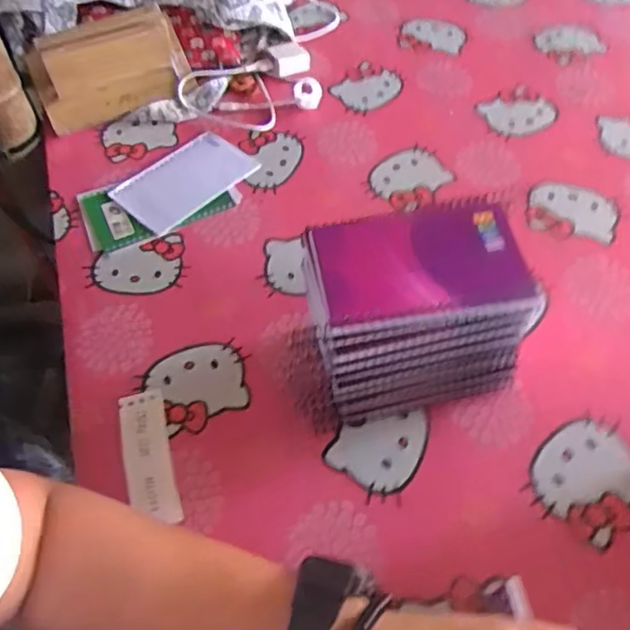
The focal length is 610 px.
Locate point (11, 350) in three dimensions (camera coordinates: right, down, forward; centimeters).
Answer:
(-72.4, 8.6, 145.5)

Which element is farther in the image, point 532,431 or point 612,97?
point 612,97

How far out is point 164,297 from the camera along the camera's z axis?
1.730ft

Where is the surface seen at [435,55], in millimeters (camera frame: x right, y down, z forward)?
(145, -312, 736)

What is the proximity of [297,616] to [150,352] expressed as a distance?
26.3 cm

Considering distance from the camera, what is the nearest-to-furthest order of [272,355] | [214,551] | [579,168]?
1. [214,551]
2. [272,355]
3. [579,168]

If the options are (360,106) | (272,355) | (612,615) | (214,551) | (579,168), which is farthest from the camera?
(360,106)

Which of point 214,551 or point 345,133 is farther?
point 345,133

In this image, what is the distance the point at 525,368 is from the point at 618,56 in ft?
1.551

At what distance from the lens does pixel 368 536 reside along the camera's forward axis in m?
0.408

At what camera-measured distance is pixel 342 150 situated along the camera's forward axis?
2.031 feet

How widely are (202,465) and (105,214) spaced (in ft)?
0.893

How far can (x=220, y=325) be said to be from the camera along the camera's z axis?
50.4 centimetres

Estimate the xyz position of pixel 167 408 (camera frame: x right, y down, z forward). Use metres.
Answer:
(-0.113, 0.071, 0.466)

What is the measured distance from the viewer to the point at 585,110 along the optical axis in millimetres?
659

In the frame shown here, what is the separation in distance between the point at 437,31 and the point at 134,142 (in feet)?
1.283

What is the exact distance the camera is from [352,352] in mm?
382

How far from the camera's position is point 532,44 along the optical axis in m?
0.718

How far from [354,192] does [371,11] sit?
356mm

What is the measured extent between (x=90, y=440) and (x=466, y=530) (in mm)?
288

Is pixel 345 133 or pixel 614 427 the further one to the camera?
pixel 345 133

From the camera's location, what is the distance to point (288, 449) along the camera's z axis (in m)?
0.440

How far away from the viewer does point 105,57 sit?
633 millimetres
